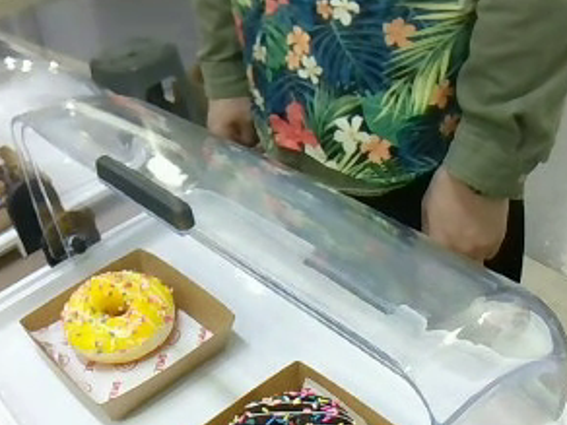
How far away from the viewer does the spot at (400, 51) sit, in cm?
64.4 centimeters

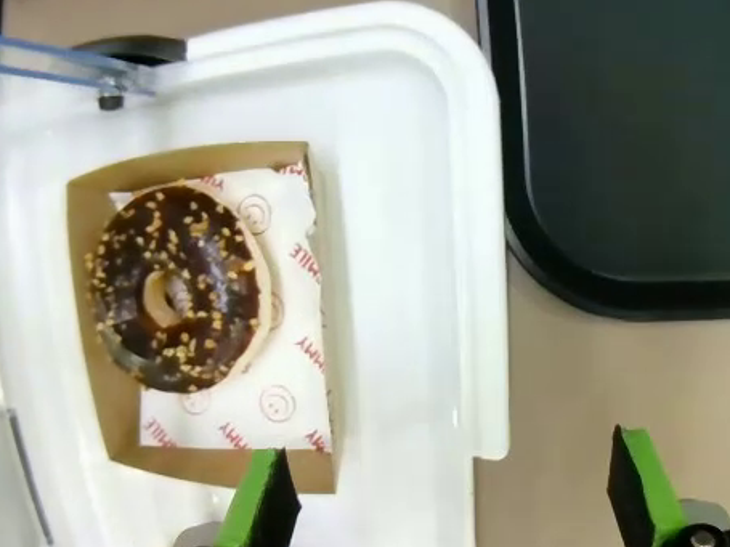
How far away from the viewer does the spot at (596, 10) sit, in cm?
20.8 centimeters

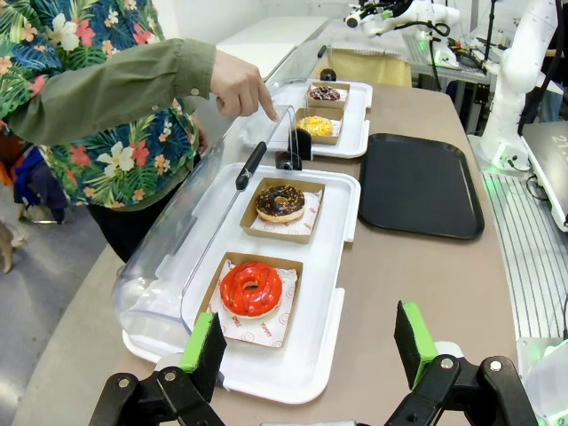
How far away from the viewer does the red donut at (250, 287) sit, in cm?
47.9 centimeters

